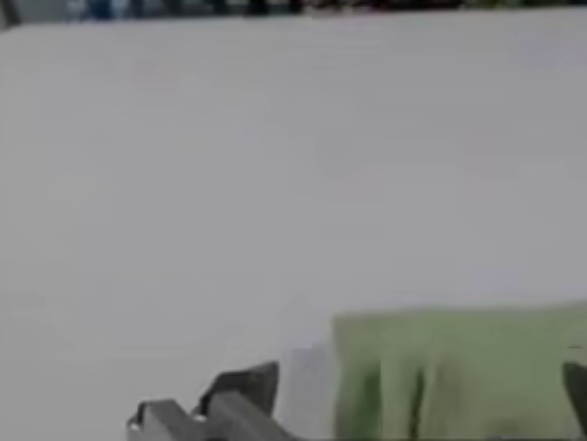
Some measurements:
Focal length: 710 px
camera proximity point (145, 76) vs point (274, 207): point (274, 207)
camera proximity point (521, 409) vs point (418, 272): point (521, 409)
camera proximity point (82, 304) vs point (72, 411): point (72, 411)
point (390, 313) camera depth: 317 mm
